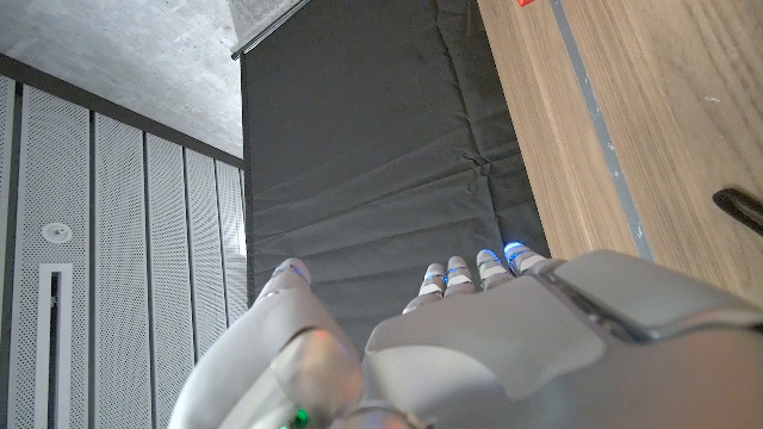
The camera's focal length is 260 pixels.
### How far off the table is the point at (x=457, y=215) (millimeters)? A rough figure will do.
Its height is 138mm.

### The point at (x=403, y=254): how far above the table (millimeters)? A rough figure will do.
Its height is 289mm.

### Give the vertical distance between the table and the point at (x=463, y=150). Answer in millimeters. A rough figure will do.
Its height is 90mm.

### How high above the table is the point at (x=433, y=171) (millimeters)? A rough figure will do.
Its height is 170mm.

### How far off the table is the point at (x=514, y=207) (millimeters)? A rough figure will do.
It's 18mm up.

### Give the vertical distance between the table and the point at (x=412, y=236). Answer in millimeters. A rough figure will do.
Its height is 256mm.

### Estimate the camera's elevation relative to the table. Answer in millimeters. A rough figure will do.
The camera is at 144mm.

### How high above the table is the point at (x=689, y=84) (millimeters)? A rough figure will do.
Its height is 0mm.

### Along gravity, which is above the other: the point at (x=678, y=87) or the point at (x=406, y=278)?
It's the point at (x=406, y=278).

